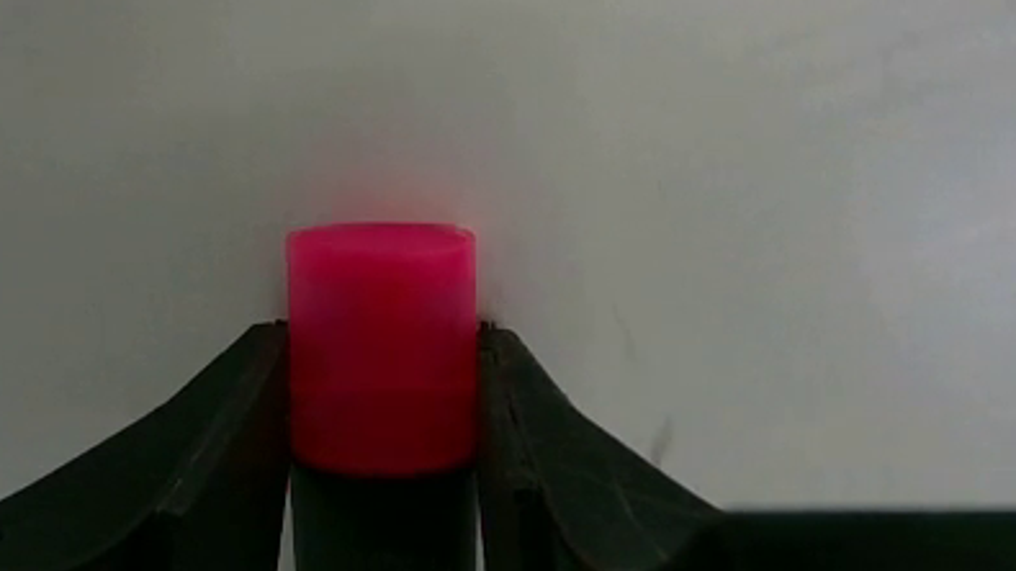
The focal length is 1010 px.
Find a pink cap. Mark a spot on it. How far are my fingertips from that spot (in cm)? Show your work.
Where the fingertips would meet: at (377, 347), depth ≈ 14.9 cm
Pink cap: at (381, 297), depth ≈ 12.4 cm
Forward = object depth - fingertip depth = 12.4 - 14.9 = -2.5 cm
Right of the fingertips ≈ 0.2 cm
Down from the fingertips ≈ -0.9 cm
Straight-line distance = √(forward² + right² + down²) = √((-2.5)² + 0.2² + (-0.9)²) = 2.7 cm
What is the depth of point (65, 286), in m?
0.147
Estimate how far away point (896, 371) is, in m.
0.141
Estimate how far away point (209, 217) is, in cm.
14.0
